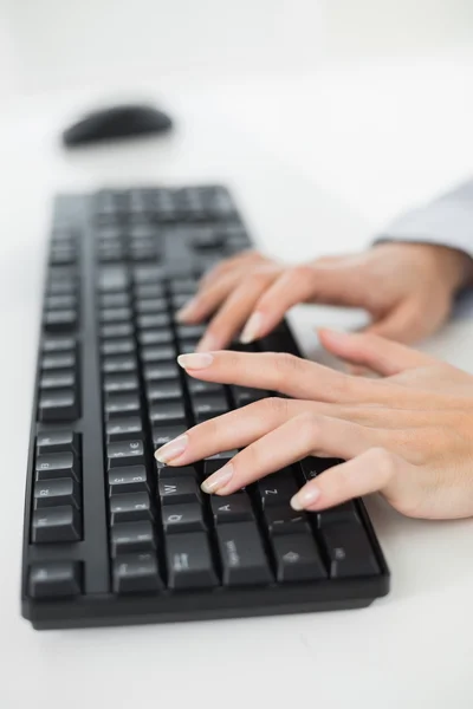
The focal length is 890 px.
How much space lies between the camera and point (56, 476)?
43 centimetres

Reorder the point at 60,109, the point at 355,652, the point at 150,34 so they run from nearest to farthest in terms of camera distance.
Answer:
the point at 355,652, the point at 60,109, the point at 150,34

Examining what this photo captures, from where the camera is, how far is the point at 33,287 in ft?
2.30

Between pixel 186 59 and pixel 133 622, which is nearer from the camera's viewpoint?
pixel 133 622

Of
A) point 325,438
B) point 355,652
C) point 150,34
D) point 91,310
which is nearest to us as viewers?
point 355,652

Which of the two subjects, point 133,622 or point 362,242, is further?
point 362,242

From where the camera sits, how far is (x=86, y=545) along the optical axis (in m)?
0.39

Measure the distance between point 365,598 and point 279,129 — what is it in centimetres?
78

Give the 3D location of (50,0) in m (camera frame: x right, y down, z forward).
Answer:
(-0.29, -0.54, 1.36)

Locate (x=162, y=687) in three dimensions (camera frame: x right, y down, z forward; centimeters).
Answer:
(-3, 13, 34)

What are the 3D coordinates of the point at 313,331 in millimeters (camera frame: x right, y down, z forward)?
(54, -16, 620)

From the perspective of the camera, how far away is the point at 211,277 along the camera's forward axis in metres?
0.65

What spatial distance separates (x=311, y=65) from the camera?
5.22ft

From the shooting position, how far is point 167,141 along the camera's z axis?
1034 millimetres

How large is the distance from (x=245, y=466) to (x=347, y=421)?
0.06 m

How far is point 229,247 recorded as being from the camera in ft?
2.33

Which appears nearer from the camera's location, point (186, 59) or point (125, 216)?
point (125, 216)

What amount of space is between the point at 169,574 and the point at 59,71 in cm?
132

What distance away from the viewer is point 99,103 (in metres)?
1.08

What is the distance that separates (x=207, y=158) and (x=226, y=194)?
172 millimetres

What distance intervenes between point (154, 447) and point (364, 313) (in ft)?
0.87

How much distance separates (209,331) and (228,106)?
0.64 meters

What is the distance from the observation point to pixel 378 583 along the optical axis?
369 mm
